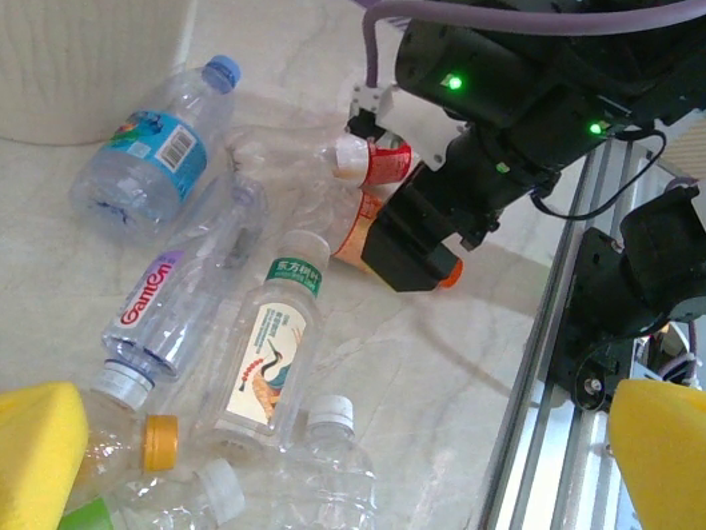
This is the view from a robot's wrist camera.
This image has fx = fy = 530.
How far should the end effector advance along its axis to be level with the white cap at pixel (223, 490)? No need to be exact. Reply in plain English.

The axial distance from the jaws to the white cap at pixel (223, 490) is 12 cm.

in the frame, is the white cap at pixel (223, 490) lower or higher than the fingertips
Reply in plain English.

In the frame, the white cap at pixel (223, 490) appears lower than the fingertips.

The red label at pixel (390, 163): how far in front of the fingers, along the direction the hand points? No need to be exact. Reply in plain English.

Projected onto the approach axis, the distance from the fingertips to the red label at pixel (390, 163) comes to 37 cm.

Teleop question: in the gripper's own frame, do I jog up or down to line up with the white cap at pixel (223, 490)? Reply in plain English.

To aim directly at the white cap at pixel (223, 490), the end effector must shift, in its own frame, down.

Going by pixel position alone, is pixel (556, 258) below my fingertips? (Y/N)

N.

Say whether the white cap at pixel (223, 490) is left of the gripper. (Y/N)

Y.

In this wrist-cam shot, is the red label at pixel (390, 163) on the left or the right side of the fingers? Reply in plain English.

In this image, the red label at pixel (390, 163) sits on the gripper's right.

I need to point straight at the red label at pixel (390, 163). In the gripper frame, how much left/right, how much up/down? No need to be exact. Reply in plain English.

Aligning the claw with the red label at pixel (390, 163) in the tool frame takes 4 cm right and 9 cm down.

